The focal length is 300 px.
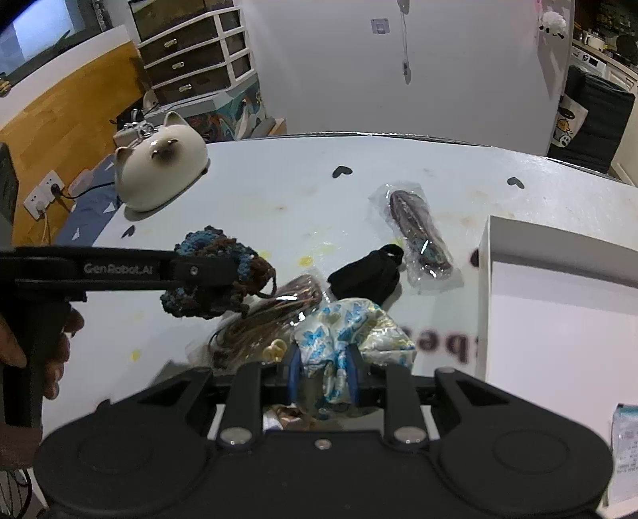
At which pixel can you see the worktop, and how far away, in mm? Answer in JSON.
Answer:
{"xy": [278, 192], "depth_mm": 399}

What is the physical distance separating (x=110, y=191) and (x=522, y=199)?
0.993 meters

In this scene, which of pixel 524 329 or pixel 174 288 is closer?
pixel 174 288

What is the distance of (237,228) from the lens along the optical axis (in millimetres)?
367

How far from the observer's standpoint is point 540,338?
0.731ft

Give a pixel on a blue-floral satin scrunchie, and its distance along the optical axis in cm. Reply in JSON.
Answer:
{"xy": [346, 323], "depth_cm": 13.4}

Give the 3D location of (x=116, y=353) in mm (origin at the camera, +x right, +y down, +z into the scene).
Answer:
(-248, 89, 280)

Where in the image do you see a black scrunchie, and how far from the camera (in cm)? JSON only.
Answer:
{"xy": [365, 277], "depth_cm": 24.5}

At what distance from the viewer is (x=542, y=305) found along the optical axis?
0.241 metres

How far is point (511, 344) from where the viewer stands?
0.227m

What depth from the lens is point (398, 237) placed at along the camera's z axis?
0.320 metres

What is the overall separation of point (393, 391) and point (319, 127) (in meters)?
1.193

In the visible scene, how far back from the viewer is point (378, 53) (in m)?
0.782

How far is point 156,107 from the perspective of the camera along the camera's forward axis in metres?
0.854

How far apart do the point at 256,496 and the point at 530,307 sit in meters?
0.297

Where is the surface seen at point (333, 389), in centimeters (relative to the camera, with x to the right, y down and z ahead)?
(0.4, 5.0, 12.6)

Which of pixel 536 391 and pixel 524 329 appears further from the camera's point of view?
pixel 524 329

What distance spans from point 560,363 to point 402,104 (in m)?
1.009

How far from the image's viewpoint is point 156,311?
12.09 inches

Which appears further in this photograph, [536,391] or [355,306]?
[536,391]
